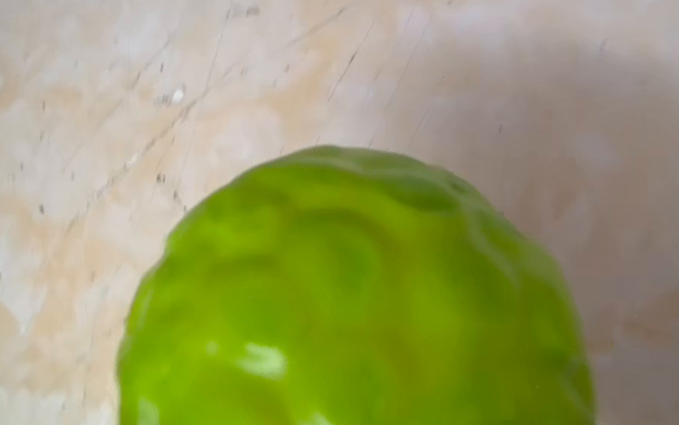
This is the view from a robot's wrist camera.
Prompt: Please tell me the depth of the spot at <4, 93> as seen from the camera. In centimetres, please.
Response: 23.8 cm

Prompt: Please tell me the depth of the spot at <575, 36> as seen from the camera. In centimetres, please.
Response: 18.5 cm

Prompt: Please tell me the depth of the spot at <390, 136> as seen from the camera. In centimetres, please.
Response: 19.7 cm

